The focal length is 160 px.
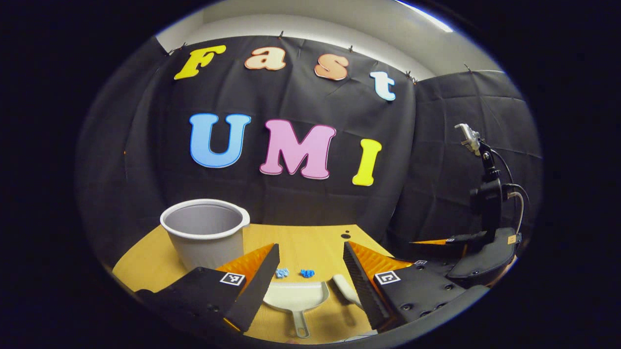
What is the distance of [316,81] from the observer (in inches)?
28.54

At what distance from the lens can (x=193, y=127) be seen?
575 mm

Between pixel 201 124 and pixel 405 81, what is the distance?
144.3 cm

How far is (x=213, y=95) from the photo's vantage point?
587 millimetres

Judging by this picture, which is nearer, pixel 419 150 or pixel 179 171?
pixel 179 171

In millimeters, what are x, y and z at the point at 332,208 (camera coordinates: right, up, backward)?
(116, -203, -813)

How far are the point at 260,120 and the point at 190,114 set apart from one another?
0.39 m

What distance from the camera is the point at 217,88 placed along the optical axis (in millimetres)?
590

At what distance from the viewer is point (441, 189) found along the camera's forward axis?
68.1cm

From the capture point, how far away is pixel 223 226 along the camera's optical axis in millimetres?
443

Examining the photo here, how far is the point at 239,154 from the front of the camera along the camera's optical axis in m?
0.66

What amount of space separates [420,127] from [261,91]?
1032 millimetres

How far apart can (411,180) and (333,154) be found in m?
0.58

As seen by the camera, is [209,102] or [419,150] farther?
[419,150]

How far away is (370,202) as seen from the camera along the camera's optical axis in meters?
0.88

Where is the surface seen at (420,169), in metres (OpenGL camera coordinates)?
(0.704, 0.039, -0.847)

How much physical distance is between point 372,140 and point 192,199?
1012 mm

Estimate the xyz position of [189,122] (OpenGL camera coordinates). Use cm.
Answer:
(-59.0, 29.1, -56.2)

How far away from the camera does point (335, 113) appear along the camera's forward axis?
760 millimetres

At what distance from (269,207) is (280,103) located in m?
0.56
